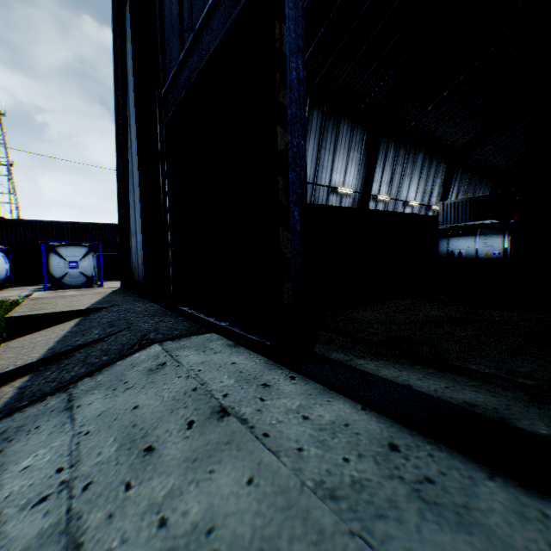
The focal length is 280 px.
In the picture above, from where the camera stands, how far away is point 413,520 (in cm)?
122

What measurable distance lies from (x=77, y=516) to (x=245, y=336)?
2442 millimetres

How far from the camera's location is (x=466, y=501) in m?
1.31

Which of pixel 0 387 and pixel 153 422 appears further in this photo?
pixel 0 387

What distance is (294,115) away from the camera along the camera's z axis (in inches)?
113

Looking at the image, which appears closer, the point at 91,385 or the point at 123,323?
the point at 91,385

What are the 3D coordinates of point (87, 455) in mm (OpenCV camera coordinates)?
(-1435, 1369, 2102)

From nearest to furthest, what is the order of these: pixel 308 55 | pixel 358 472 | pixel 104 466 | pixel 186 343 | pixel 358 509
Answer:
1. pixel 358 509
2. pixel 358 472
3. pixel 104 466
4. pixel 186 343
5. pixel 308 55

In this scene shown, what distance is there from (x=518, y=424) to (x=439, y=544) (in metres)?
1.25

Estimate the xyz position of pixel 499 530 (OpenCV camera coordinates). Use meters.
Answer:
(0.95, 1.08, 1.16)

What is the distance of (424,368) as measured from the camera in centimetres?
283

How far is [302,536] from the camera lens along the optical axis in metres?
1.21

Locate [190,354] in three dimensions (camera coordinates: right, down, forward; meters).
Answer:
(-1.06, 0.99, 3.46)

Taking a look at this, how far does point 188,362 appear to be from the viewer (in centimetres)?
317

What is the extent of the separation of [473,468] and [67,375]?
14.7ft

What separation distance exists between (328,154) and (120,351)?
18144 mm

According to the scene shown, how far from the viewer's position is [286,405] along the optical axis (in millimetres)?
2203

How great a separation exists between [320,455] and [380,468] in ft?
1.09

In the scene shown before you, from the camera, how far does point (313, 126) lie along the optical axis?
679 inches

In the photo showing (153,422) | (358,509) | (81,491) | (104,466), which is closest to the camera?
(358,509)

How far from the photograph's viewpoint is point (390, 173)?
22.9 m

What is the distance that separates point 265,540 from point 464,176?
3832cm
